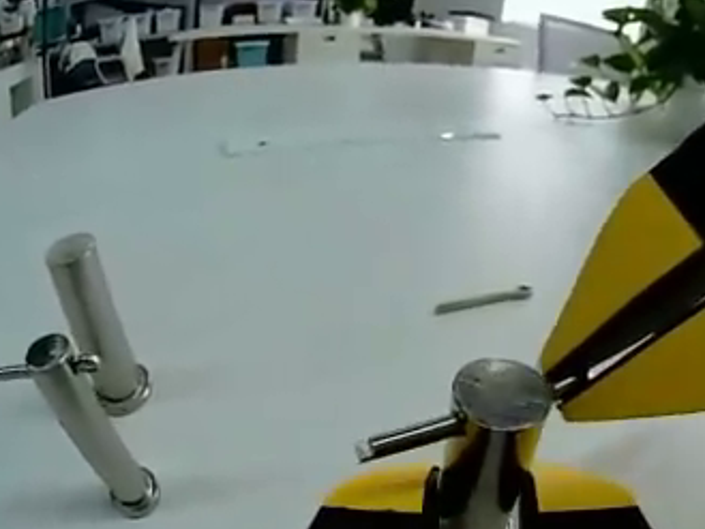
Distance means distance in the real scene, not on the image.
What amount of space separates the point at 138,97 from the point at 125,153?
34.4cm

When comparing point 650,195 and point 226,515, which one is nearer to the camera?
point 650,195

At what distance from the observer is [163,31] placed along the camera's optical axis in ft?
14.251

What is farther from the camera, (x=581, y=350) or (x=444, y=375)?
(x=444, y=375)

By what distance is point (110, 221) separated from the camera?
0.290 meters

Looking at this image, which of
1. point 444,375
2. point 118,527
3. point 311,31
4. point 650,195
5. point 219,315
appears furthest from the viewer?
point 311,31

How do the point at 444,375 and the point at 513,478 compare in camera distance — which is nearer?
the point at 513,478

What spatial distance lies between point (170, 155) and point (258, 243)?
210 millimetres

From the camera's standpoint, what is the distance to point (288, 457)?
14.2 centimetres

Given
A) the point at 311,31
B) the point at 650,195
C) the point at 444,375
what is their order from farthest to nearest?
the point at 311,31, the point at 444,375, the point at 650,195

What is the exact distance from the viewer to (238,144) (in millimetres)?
425

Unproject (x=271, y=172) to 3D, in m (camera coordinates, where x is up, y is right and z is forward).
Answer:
(0.074, -0.068, 0.362)

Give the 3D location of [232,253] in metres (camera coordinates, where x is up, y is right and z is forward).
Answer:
(0.006, -0.069, 0.253)

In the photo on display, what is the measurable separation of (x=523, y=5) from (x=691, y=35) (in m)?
3.770

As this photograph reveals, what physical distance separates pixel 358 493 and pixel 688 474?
0.125 m

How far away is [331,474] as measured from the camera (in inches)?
5.36

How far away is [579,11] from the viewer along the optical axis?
285.1 centimetres

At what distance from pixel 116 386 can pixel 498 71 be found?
111.1 centimetres

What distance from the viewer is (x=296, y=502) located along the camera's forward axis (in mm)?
128

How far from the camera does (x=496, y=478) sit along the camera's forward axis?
0.283ft

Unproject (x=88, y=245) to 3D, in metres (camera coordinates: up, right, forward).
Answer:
(0.006, -0.089, 0.133)

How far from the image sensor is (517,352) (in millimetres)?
182

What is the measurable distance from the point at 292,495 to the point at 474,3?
5177 millimetres
